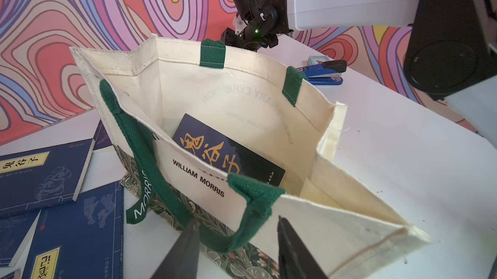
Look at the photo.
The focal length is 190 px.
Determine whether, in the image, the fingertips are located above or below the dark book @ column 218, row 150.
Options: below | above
below
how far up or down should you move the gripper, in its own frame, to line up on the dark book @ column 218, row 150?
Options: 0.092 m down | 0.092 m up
0.092 m down
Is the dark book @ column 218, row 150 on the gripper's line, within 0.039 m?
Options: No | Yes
No
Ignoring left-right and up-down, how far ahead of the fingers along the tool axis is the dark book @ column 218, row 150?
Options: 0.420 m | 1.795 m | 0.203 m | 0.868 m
0.203 m
